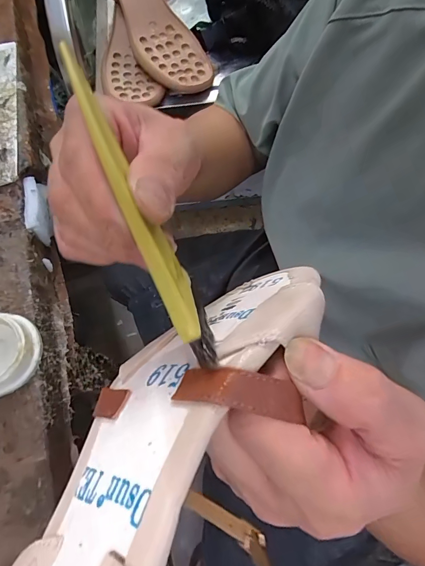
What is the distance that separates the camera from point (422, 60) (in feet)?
0.715

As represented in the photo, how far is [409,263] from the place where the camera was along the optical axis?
0.252 m

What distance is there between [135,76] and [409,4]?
0.360 metres

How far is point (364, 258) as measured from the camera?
0.282m

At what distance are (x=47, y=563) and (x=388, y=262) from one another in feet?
0.810

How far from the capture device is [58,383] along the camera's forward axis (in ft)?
1.424

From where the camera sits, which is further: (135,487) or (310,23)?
(310,23)

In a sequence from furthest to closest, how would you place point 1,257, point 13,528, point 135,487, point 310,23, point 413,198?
point 1,257 → point 13,528 → point 310,23 → point 413,198 → point 135,487

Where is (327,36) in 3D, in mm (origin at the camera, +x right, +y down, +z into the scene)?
(83, -184, 254)

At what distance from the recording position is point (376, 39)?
0.234 meters

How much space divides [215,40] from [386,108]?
1.101ft

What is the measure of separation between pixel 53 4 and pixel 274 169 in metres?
0.408

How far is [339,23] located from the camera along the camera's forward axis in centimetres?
24.5

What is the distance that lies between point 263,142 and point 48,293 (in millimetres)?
336

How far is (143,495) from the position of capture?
0.115 m

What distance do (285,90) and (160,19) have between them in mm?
289

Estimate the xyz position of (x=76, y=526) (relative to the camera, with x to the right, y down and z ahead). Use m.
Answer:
(-0.045, 0.076, 0.120)

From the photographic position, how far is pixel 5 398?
0.379 metres

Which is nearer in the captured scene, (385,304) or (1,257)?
(385,304)

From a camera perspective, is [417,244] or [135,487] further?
[417,244]

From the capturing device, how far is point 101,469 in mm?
132

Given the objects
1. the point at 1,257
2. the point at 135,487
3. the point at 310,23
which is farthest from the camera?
the point at 1,257

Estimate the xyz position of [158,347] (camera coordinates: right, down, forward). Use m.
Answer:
(-0.028, 0.029, 0.174)
